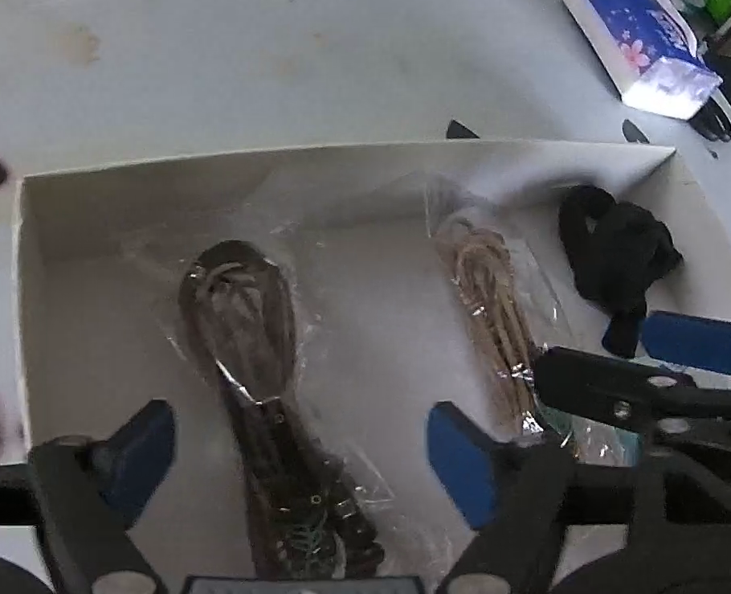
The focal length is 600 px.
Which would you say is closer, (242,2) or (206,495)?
(206,495)

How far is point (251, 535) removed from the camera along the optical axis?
0.536ft

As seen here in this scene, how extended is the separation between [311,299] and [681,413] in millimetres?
139

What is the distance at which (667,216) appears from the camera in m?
0.311

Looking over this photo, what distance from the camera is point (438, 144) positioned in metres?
0.220

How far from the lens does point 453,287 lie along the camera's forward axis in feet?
0.833

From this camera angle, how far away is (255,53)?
27.9cm

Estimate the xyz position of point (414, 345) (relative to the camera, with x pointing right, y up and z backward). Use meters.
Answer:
(0.019, -0.019, -0.234)

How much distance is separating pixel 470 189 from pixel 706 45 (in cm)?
170.1

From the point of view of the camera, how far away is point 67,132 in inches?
8.71

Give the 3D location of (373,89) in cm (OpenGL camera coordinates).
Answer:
(0.5, 10.7, -29.8)

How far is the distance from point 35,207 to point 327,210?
108 millimetres

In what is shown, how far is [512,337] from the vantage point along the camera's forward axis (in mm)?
232

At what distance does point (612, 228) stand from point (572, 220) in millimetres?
22

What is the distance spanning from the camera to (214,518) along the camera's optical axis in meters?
0.178

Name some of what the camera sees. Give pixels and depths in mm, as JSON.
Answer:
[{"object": "blue tissue pack", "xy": [641, 42], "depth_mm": 362}, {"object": "shallow white box", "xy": [304, 158], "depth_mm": 196}, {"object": "crumpled black cloth", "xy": [617, 251], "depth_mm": 264}, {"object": "table", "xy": [223, 26], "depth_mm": 281}]

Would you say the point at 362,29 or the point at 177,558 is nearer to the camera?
the point at 177,558

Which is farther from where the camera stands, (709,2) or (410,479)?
(709,2)
